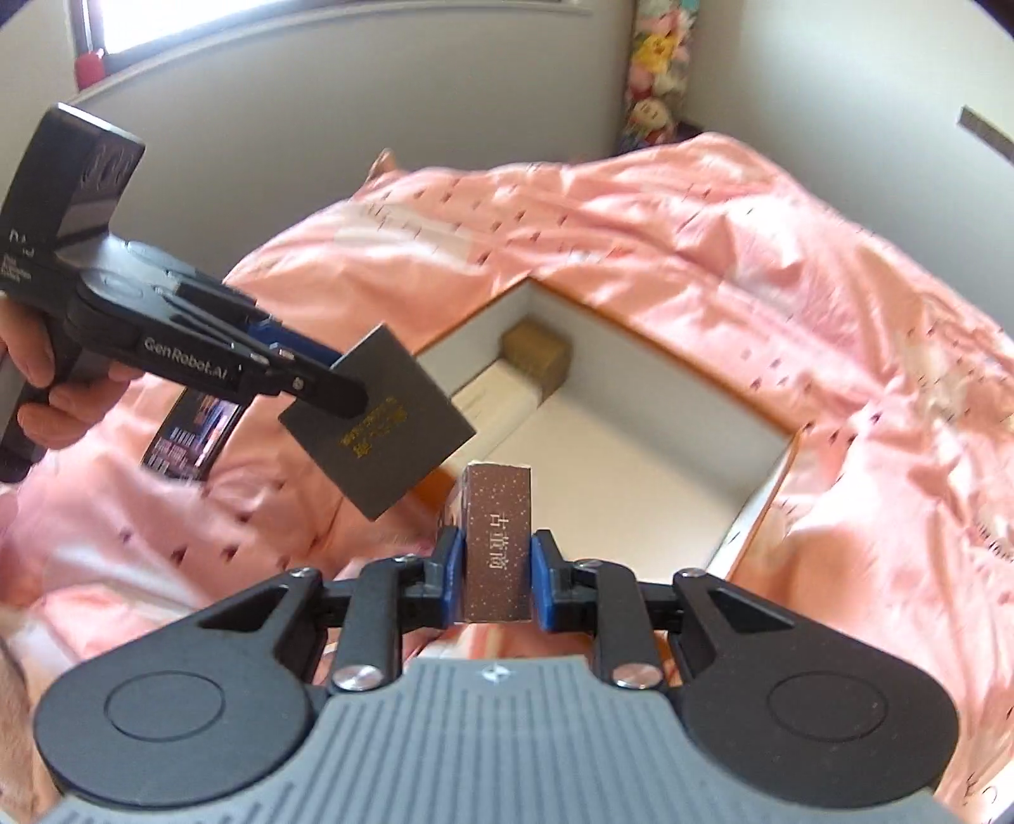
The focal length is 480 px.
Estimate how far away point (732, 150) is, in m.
0.925
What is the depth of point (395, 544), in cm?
39.7
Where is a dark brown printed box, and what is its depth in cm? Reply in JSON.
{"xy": [491, 499], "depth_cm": 13.7}
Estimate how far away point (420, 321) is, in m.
0.515
